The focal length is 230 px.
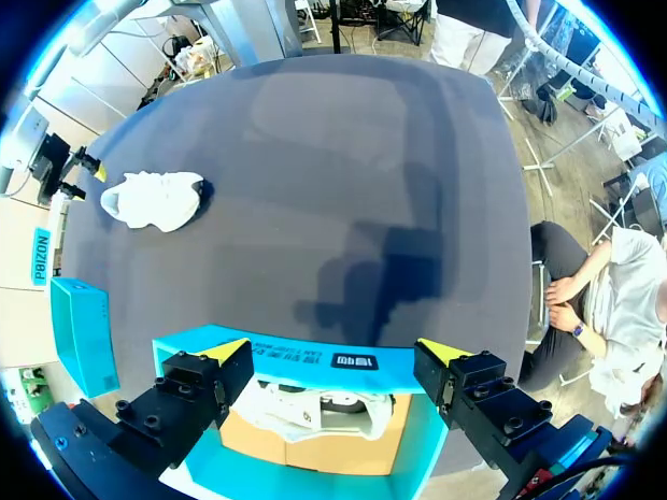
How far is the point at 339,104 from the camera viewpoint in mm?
388

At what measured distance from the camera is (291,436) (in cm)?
20.4

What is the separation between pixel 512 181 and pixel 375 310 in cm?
37.8

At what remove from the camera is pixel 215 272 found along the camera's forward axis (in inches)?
14.26

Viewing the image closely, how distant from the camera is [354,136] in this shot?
374 mm

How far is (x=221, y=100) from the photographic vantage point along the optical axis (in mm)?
423

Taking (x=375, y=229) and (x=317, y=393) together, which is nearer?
(x=317, y=393)

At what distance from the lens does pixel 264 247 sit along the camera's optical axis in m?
0.359

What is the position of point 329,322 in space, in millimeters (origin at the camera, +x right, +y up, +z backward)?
(-6, -110, -335)

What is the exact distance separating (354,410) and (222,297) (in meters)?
0.281

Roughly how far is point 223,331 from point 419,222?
1.185ft

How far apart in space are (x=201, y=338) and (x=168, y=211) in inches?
9.50

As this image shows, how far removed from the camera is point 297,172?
373mm

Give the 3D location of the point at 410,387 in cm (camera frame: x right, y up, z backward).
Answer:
(7.5, -13.4, -18.4)

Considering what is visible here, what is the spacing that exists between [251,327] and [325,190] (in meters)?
0.256

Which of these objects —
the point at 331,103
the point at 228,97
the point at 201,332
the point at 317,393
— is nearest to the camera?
the point at 317,393

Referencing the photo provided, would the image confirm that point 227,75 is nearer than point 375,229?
No

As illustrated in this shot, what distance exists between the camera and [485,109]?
366 millimetres

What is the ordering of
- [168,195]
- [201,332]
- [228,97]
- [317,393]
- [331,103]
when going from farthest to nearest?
1. [228,97]
2. [331,103]
3. [168,195]
4. [201,332]
5. [317,393]

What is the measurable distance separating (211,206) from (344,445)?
0.505 meters

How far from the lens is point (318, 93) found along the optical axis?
1.302ft

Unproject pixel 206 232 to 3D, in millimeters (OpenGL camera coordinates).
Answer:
(-236, 33, -374)

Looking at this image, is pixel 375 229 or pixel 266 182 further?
pixel 266 182
